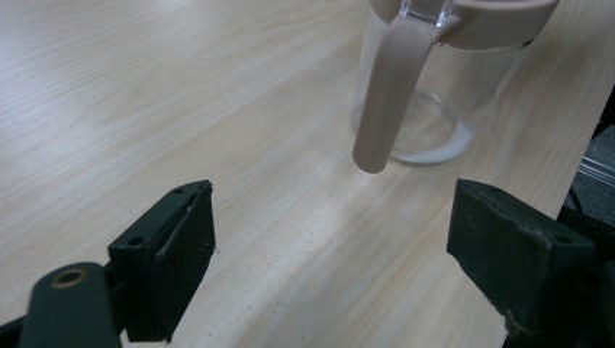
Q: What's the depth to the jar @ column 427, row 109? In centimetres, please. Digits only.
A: 15.9
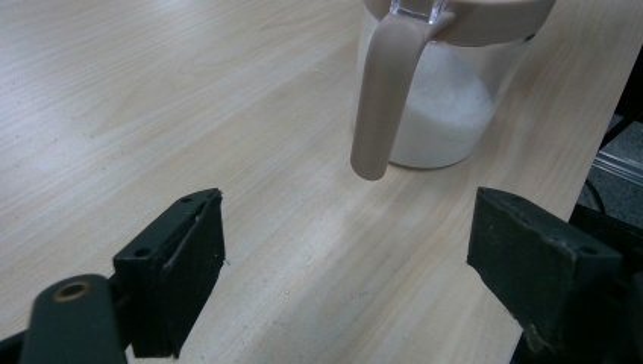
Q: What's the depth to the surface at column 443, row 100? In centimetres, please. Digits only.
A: 15.3
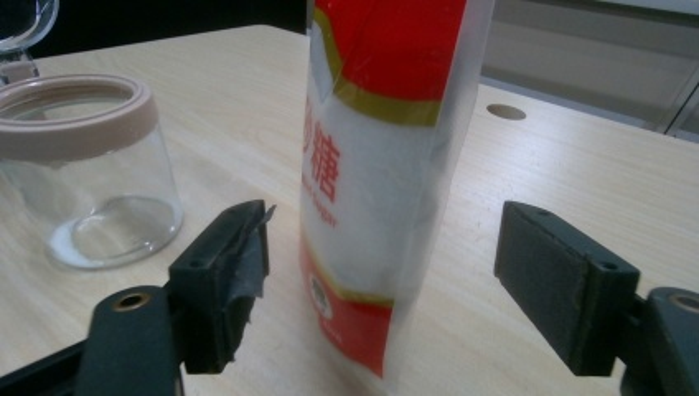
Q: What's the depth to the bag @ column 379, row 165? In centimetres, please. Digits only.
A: 10.7
